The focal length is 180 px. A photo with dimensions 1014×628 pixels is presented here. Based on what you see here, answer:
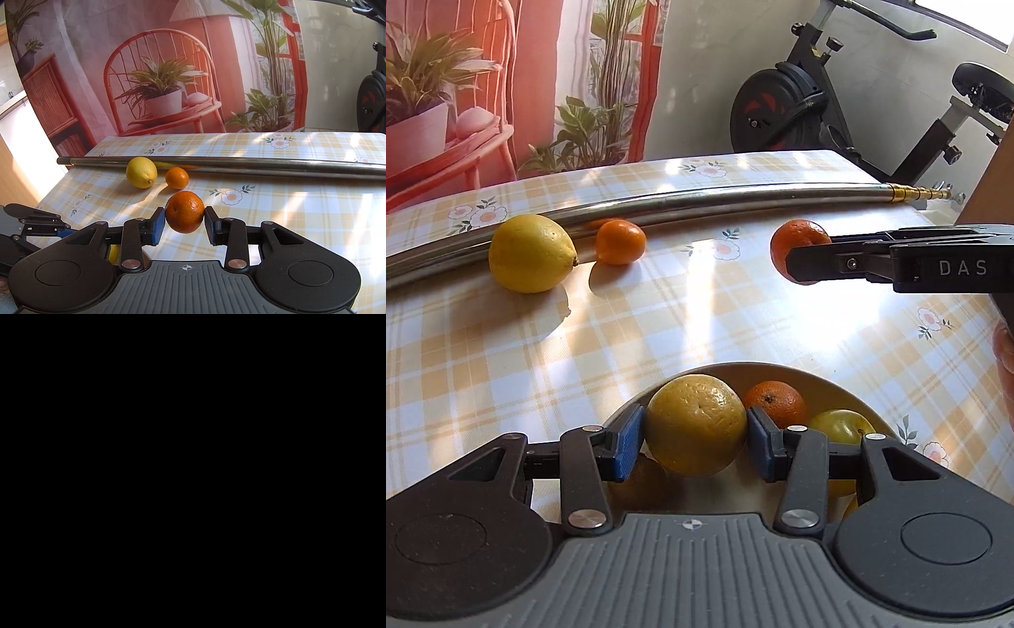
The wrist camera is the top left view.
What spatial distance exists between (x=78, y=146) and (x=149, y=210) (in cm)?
55.7

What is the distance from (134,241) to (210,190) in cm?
21.4

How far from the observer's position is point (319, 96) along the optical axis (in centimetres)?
92.4

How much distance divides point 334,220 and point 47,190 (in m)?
1.438

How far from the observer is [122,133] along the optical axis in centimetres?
68.6

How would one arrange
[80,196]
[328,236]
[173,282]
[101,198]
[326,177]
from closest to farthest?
[173,282]
[328,236]
[326,177]
[101,198]
[80,196]

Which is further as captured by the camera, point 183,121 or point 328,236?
point 183,121

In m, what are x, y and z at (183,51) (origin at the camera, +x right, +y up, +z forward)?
(-0.005, 0.417, 0.539)

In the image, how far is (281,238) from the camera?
0.076 metres

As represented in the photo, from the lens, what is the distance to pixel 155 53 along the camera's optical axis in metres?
0.529

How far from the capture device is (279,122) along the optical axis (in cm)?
76.7

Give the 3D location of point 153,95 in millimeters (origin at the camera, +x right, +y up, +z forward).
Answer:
(-117, 270, 614)

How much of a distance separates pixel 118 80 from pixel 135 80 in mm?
60

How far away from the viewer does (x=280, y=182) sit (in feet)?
0.806

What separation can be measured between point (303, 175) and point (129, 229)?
25.0 cm

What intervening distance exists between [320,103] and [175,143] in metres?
1.186

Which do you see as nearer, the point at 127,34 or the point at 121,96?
the point at 127,34

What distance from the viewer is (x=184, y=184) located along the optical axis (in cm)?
28.7

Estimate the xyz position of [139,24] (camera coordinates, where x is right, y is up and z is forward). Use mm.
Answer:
(-152, 488, 453)

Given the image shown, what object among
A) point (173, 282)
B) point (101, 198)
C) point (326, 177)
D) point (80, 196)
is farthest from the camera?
point (80, 196)

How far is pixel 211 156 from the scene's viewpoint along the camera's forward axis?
0.354 m

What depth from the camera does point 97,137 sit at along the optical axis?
65.9 cm

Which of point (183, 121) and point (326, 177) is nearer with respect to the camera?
point (326, 177)
